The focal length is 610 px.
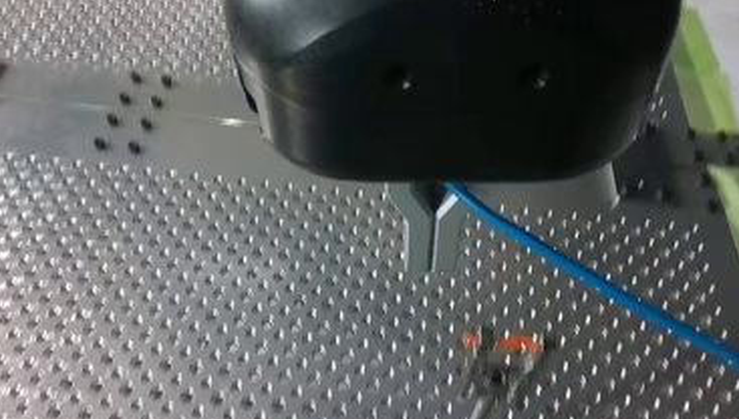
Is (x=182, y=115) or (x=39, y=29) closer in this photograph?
(x=182, y=115)

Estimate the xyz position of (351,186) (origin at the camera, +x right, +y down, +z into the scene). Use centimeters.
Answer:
(-1.5, -2.0, 52.1)

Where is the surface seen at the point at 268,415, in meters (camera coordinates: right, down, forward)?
(-0.065, 0.134, 0.395)

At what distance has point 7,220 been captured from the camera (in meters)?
0.489

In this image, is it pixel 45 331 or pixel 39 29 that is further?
pixel 39 29

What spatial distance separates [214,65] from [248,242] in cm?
22.2

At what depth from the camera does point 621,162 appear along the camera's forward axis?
542mm

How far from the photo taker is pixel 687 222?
0.505 m

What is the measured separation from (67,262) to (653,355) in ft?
1.420

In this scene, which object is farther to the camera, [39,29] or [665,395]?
[39,29]

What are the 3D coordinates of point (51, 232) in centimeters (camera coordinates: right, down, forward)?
(-24.7, 1.8, 48.4)

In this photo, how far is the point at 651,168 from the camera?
1.771 feet

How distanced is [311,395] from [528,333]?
16.0cm

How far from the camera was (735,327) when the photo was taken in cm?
44.4

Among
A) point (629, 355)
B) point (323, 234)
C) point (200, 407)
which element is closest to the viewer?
point (200, 407)

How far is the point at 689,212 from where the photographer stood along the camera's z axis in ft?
1.683

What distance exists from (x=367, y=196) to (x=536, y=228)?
5.59 inches

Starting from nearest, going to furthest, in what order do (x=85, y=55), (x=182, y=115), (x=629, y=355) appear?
(x=629, y=355), (x=182, y=115), (x=85, y=55)

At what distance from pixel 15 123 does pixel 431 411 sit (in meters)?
0.440

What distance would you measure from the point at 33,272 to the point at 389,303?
0.265 metres

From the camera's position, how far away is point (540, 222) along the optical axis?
50.2 cm

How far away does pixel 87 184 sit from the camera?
514 millimetres

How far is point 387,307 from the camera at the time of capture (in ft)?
1.467
